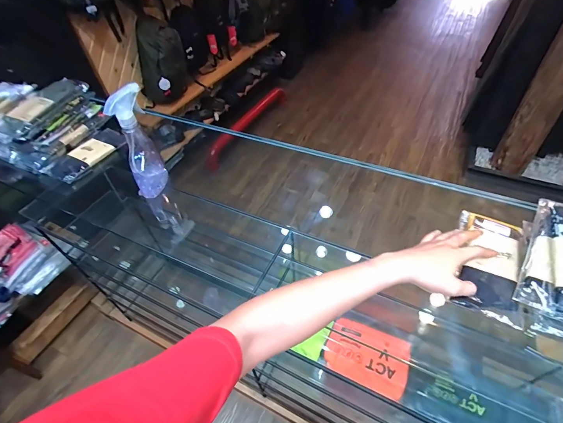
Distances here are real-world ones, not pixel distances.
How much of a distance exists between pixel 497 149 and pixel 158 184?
2.38 meters

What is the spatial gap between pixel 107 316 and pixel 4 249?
1.933ft

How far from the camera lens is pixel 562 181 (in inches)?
84.90

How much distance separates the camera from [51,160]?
71.9 centimetres

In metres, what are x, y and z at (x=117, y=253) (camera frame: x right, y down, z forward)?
(-0.795, 0.203, 1.461)

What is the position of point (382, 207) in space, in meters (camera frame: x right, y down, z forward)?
(0.733, -0.031, 2.202)

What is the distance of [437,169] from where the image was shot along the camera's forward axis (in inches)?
94.60

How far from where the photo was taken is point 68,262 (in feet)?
4.22

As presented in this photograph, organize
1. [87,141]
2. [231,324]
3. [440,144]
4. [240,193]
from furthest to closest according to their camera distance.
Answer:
[440,144] > [240,193] > [87,141] > [231,324]

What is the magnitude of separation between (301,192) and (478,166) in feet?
4.48

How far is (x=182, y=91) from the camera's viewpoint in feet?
6.63

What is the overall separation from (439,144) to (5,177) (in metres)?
2.76

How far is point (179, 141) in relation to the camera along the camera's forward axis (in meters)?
2.17

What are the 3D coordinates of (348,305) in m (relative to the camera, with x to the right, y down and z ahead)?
(0.092, 0.128, 0.416)

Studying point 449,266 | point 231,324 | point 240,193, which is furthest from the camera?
point 240,193

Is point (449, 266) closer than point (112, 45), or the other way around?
point (449, 266)

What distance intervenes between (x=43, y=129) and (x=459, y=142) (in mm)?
2709

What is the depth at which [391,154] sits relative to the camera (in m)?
2.61

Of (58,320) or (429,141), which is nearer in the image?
(58,320)

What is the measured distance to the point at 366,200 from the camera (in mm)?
2206

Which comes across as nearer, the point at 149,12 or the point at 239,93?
the point at 149,12

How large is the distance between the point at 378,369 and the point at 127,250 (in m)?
1.26

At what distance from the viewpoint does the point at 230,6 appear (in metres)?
2.18
